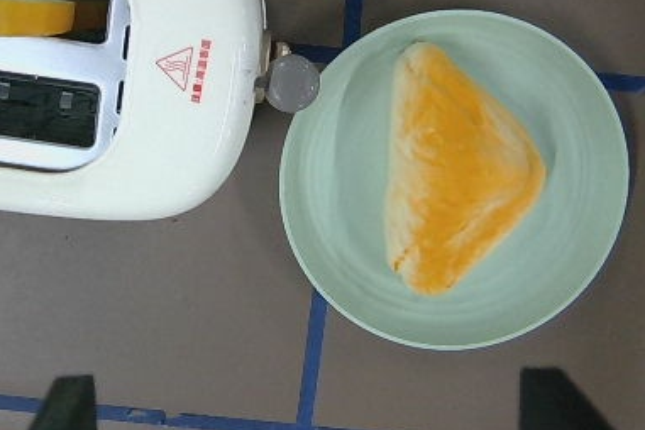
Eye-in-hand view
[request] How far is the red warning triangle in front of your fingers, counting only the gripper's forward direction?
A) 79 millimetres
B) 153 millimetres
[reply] B) 153 millimetres
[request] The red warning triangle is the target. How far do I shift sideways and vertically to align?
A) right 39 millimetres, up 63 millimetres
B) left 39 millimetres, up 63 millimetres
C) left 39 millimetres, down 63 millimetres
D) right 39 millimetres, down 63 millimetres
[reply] B) left 39 millimetres, up 63 millimetres
